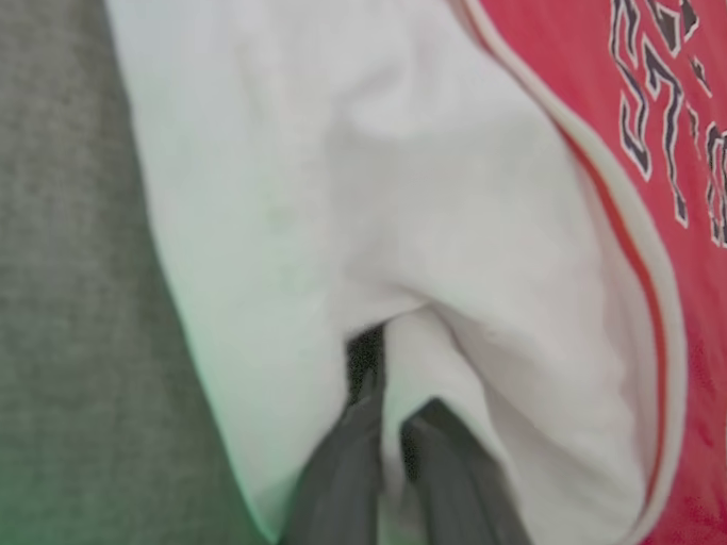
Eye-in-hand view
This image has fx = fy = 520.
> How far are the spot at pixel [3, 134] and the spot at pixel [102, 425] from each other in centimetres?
3.9 centimetres
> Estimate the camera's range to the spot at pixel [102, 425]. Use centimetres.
7.2 centimetres
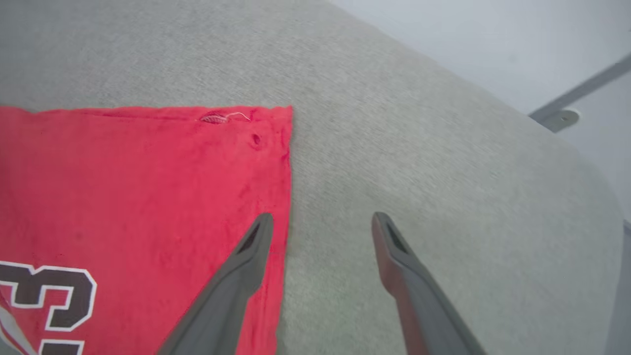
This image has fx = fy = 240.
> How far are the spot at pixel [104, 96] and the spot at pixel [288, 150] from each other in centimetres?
18.3 centimetres
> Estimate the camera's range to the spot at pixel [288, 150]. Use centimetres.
21.9 centimetres
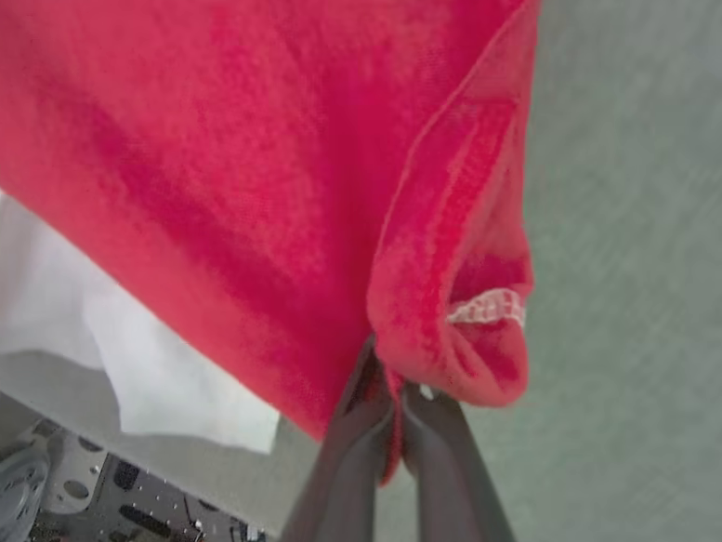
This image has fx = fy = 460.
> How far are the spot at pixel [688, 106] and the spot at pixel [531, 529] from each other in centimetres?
15.2 centimetres
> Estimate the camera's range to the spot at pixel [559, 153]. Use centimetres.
12.2 centimetres
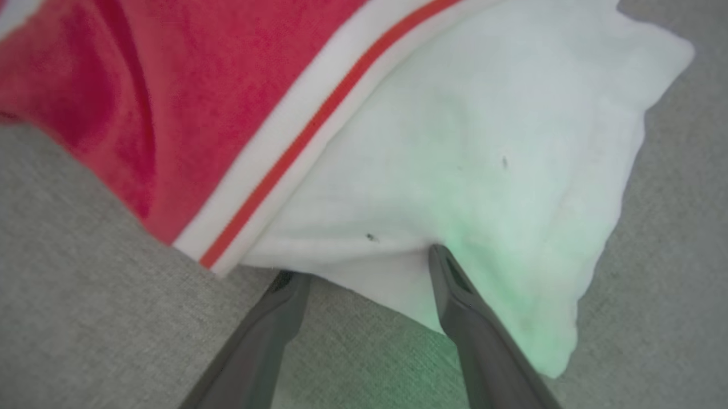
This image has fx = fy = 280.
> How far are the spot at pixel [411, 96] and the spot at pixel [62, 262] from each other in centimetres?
12.8 centimetres
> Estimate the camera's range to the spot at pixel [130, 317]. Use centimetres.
9.1 centimetres
